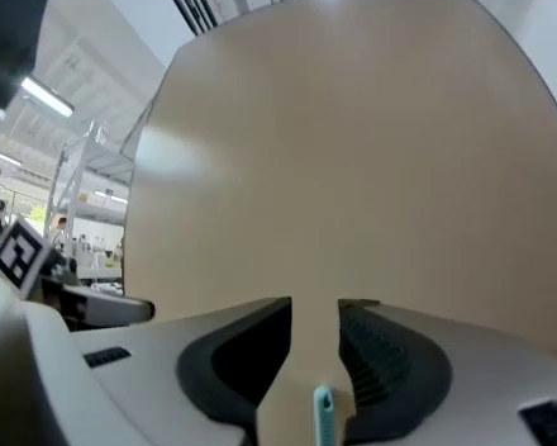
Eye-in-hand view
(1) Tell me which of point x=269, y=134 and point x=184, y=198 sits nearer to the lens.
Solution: Point x=269, y=134 is in front.
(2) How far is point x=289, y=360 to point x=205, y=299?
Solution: My estimate is 14.1cm.
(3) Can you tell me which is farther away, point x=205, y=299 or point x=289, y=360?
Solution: point x=205, y=299
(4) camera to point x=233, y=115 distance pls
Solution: About 28.9cm.
